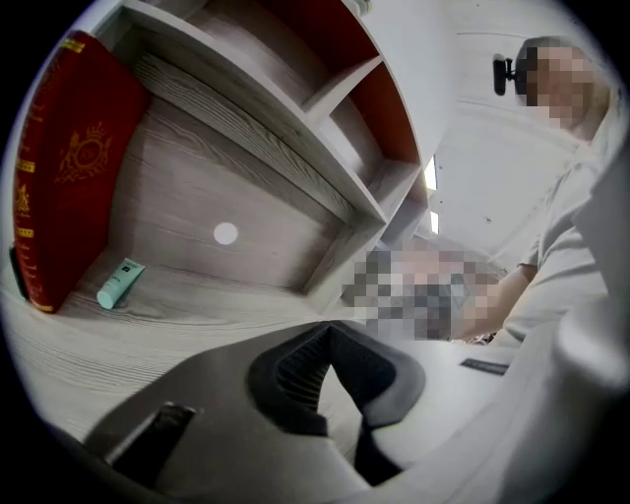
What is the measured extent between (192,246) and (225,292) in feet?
0.409

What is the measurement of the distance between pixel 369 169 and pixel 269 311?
496 millimetres

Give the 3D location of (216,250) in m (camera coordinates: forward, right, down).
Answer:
(0.278, -0.224, 0.004)

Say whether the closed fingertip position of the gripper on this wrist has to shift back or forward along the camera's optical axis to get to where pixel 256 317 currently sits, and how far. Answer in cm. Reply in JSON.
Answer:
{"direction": "forward", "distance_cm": 18.3}

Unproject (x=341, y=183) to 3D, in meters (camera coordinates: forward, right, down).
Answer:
(0.299, 0.042, -0.138)

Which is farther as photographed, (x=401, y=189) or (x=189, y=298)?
(x=401, y=189)

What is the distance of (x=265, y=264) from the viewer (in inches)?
14.54

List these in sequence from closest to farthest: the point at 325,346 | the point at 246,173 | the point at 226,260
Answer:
the point at 325,346
the point at 246,173
the point at 226,260

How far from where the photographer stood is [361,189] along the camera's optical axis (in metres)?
0.262

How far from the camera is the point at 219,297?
26.9 centimetres

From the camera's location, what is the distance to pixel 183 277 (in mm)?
239

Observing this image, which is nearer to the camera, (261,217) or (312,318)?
(261,217)

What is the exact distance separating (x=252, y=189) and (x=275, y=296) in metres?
0.294

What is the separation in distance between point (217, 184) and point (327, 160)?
200 millimetres

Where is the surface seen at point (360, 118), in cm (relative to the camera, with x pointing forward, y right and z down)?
(31.4, 10.5, -34.8)

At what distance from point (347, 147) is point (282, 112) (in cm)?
24.7

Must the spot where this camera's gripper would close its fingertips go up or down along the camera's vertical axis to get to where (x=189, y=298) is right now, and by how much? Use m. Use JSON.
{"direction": "down", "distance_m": 0.039}

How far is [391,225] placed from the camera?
623 mm

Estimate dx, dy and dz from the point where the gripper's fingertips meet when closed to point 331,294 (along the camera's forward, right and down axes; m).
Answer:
(0.325, 0.022, 0.086)

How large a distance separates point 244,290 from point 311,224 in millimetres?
246

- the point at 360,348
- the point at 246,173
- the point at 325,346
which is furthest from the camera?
the point at 246,173

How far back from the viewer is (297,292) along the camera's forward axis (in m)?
0.483

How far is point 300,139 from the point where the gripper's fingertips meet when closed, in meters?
0.241

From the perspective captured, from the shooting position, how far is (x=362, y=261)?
404mm

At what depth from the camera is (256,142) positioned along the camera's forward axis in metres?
0.219

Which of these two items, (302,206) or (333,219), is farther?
(333,219)

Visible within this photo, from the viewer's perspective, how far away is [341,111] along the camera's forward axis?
27.9 centimetres
